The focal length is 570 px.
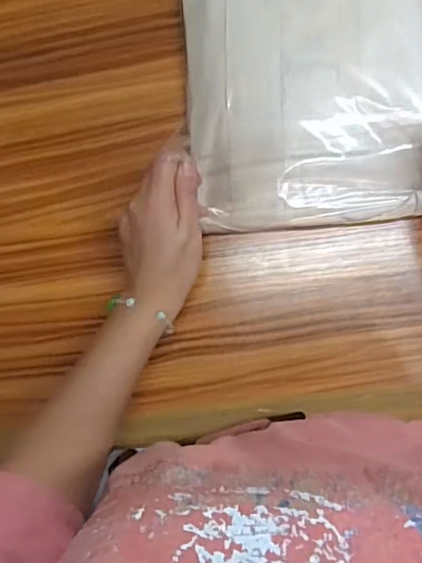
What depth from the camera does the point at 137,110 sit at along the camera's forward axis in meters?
0.524

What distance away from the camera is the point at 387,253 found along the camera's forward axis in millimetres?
487

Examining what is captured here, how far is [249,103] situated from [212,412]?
0.861 ft

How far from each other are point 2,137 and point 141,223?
0.198 m

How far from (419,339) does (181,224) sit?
22.3cm

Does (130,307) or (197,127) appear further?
(197,127)

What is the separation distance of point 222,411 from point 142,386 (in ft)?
0.245

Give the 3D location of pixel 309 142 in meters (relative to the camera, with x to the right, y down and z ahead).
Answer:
(0.077, -0.107, 0.464)

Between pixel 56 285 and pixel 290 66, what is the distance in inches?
10.78

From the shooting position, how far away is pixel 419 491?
25.3cm

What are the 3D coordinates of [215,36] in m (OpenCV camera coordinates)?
(0.002, -0.194, 0.478)

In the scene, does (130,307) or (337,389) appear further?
(337,389)

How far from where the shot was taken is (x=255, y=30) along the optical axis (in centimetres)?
46.9

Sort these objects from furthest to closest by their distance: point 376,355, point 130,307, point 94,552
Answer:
point 376,355 → point 130,307 → point 94,552

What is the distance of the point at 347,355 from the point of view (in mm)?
490

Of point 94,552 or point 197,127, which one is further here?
point 197,127

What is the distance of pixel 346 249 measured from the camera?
49.3cm

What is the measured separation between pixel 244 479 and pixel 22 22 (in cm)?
46.7

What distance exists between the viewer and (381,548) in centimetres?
22.2

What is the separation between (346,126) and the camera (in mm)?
462

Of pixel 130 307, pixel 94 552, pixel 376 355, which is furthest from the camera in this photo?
pixel 376 355

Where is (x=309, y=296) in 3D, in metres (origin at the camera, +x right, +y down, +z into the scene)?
(0.084, 0.016, 0.493)

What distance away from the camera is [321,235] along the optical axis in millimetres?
496
